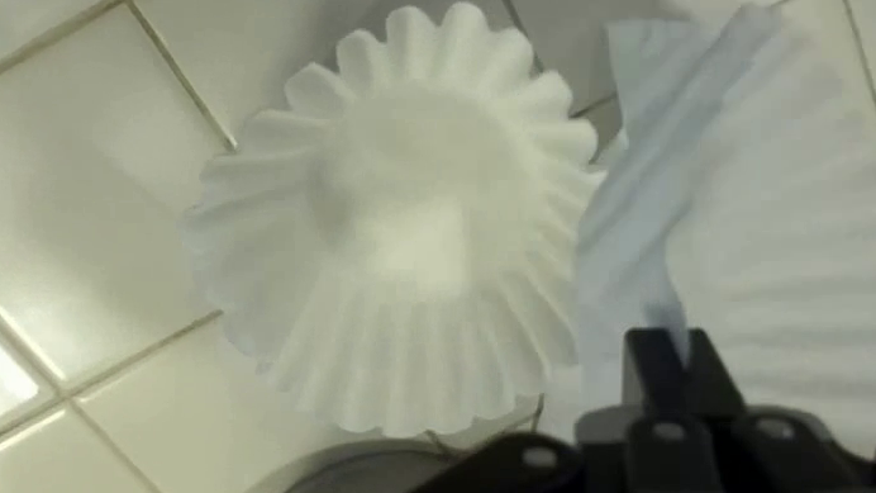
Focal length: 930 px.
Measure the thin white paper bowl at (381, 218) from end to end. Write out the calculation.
Physical span ≈ 14.3 cm
Edges: (268, 376), (567, 88)
Apparent span = √((567 − 268)² + (376 − 88)²) = 415 px
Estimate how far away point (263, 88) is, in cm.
33.1
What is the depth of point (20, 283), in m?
0.348
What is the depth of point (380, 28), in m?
0.329
